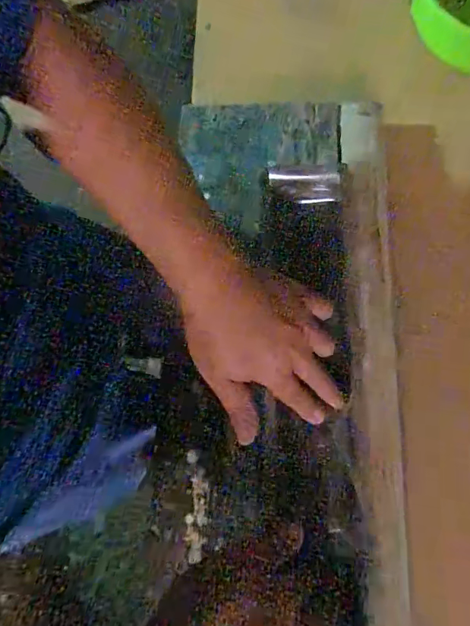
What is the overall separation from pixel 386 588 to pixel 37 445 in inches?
11.74

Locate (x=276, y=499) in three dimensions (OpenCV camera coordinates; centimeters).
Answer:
(3.9, 15.8, 41.9)

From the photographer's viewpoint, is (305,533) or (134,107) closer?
(134,107)

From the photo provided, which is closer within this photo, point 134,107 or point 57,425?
point 134,107

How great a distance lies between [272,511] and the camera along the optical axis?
418 millimetres

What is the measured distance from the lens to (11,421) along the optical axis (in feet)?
1.261

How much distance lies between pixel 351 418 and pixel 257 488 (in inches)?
4.03

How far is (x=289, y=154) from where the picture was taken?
1.453ft

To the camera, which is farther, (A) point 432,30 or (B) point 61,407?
(A) point 432,30

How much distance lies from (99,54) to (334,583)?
0.433 meters

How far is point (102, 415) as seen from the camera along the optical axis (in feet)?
1.348

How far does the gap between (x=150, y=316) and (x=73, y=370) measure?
2.87 inches

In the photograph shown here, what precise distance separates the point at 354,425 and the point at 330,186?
22.2 cm

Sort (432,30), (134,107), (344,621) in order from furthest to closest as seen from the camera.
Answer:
(432,30), (344,621), (134,107)

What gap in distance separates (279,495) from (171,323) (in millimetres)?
177

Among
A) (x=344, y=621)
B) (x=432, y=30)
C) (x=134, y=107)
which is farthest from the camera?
(x=432, y=30)

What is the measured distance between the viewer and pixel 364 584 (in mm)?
385

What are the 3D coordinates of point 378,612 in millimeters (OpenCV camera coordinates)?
(114, 228, 379)

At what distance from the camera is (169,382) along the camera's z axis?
0.421m

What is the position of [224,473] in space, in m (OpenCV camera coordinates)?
(-0.006, 0.137, 0.427)

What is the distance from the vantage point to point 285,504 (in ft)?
1.369

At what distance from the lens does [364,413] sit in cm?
41.6

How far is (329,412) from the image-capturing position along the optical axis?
418 mm
